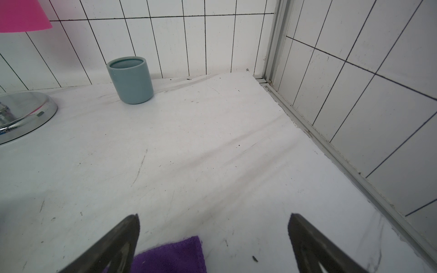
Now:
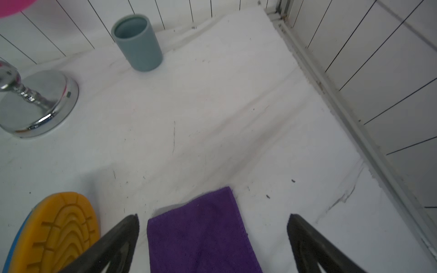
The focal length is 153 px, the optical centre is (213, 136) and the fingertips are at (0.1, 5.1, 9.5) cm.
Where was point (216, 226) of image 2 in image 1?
out of view
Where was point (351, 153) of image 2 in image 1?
[362, 203]
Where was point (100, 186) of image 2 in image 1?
[13, 221]
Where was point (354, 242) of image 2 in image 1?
out of view
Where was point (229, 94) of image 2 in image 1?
[214, 129]
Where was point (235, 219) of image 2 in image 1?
out of view
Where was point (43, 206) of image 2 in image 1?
out of view
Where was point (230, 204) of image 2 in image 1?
[195, 265]
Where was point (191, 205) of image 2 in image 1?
[133, 262]
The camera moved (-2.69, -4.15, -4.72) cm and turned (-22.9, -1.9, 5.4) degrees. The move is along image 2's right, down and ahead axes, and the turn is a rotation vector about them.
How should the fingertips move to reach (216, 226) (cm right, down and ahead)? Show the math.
Match in image 1: out of view, so can't triangulate
Estimated depth ≈ 19.7 cm
Right of the camera ≈ 0.5 cm
Down from the camera ≈ 10.9 cm
Offset = (right, down, depth) − fingertips = (0.5, 10.9, 19.7) − (0.1, 5.1, 9.5) = (0.4, 5.8, 10.2) cm
Would the fingertips close on that exact spot? no
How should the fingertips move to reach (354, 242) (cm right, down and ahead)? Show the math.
Match in image 1: out of view, so can't triangulate
Estimated depth ≈ 18.9 cm
Right of the camera ≈ 17.6 cm
Down from the camera ≈ 12.3 cm
Offset = (right, down, depth) − fingertips = (17.6, 12.3, 18.9) − (0.1, 5.1, 9.5) = (17.5, 7.2, 9.4) cm
Would the fingertips close on that exact spot? no
